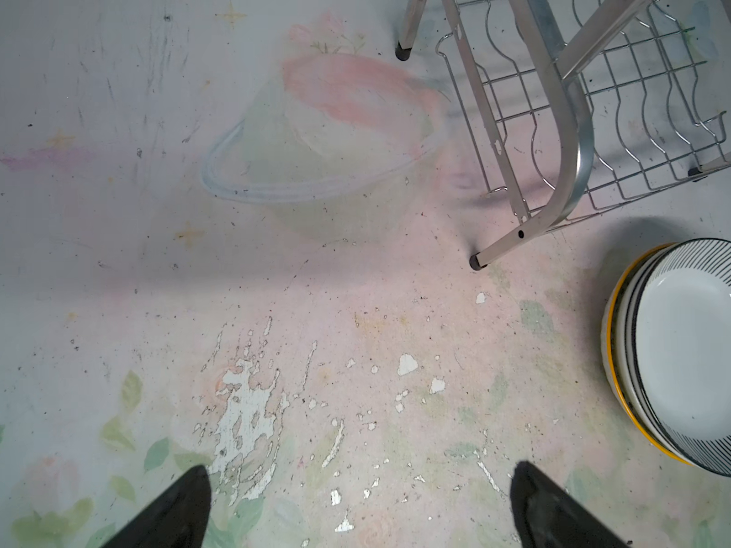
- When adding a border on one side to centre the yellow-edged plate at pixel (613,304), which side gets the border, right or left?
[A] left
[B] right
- [B]
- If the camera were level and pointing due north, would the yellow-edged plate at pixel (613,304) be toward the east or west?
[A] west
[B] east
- [B]
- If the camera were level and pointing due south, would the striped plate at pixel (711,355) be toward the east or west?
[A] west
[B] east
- [A]
